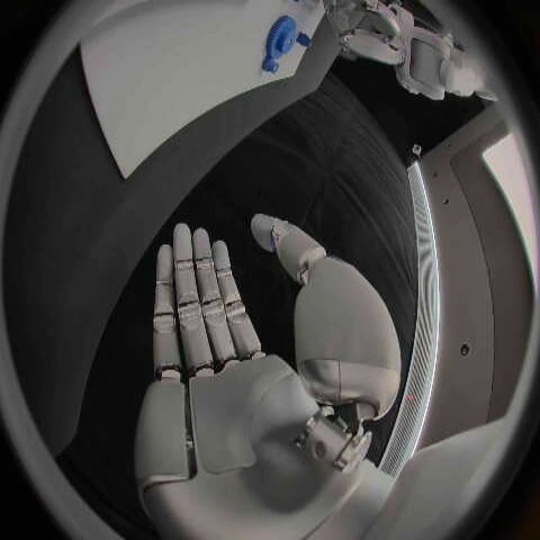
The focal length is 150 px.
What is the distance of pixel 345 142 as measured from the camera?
3.093 feet

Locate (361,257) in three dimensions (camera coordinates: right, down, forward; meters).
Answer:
(0.520, -0.054, 0.722)

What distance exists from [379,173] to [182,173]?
154.2 cm

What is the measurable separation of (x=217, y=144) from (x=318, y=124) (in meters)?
1.055

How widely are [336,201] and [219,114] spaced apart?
73.9 cm

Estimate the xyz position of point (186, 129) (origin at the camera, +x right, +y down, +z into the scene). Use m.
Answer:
(-0.099, -0.139, 0.141)

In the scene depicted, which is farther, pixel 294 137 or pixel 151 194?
pixel 294 137

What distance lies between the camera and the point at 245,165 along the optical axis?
0.603 meters

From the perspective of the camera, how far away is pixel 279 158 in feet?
2.214

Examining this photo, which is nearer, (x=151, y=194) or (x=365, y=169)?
(x=151, y=194)

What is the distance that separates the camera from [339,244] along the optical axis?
2.253 ft

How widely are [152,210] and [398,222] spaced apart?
155.5cm

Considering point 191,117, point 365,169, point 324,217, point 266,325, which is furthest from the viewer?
point 365,169

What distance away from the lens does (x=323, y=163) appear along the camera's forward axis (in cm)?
77.5

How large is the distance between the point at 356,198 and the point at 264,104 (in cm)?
79.3

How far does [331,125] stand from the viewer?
0.935 m

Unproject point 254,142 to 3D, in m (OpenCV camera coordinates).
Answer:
(-0.054, -0.506, 0.648)

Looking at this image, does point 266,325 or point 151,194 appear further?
point 266,325

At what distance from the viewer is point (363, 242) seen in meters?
0.751

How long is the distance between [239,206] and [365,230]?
0.729m

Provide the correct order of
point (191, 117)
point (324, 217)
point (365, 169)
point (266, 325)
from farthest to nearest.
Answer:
1. point (365, 169)
2. point (324, 217)
3. point (266, 325)
4. point (191, 117)

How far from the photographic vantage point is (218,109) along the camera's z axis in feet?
0.541

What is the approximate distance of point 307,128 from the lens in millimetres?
814
